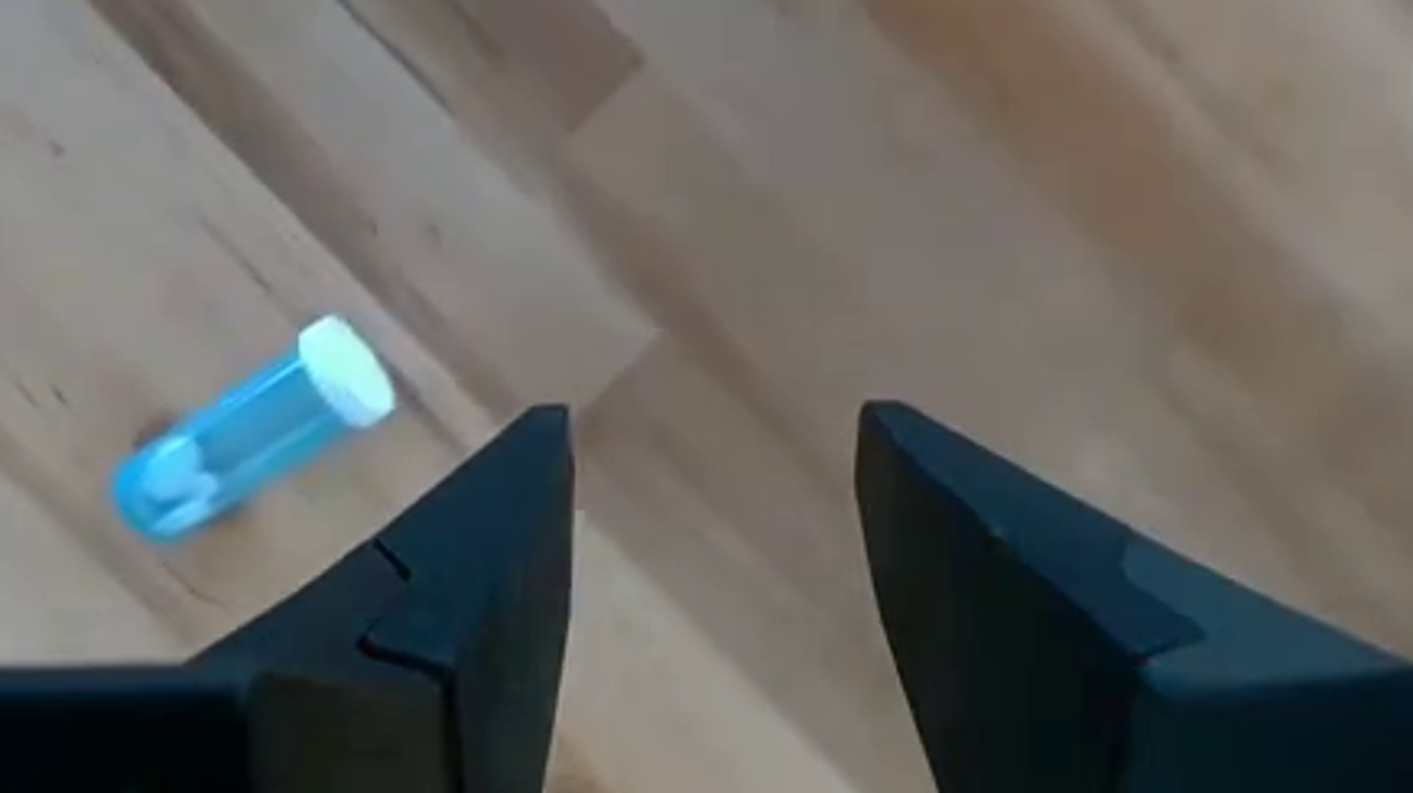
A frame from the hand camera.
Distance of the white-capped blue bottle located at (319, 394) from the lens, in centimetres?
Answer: Its depth is about 24.0 centimetres.
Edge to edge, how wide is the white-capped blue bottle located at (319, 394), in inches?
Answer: I'd estimate 0.9 inches.
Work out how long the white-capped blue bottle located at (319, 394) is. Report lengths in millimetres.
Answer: 67 millimetres end to end.
